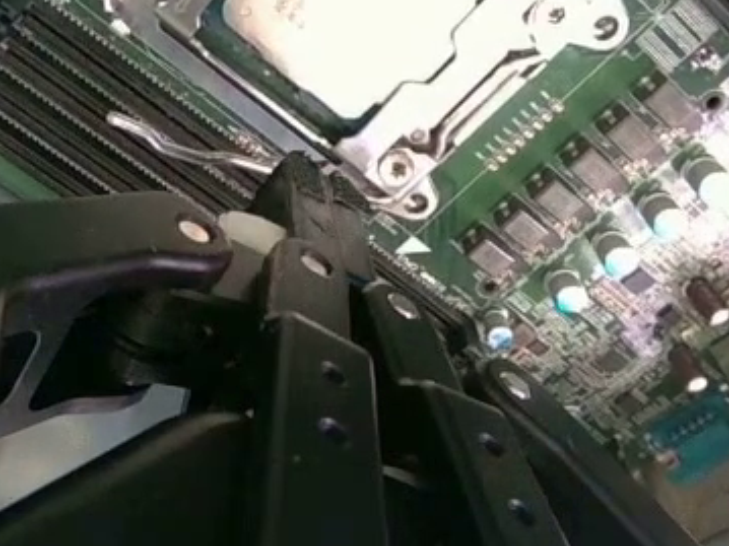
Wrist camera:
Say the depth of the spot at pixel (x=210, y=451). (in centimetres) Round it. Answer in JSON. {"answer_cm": 8}
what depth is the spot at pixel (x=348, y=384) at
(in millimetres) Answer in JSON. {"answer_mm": 92}
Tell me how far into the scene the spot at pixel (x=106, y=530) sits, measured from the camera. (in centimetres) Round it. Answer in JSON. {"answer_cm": 7}
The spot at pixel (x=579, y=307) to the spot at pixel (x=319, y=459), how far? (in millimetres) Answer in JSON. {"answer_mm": 142}
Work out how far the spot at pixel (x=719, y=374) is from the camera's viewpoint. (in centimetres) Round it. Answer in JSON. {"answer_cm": 23}
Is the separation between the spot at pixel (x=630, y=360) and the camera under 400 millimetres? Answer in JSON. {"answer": true}
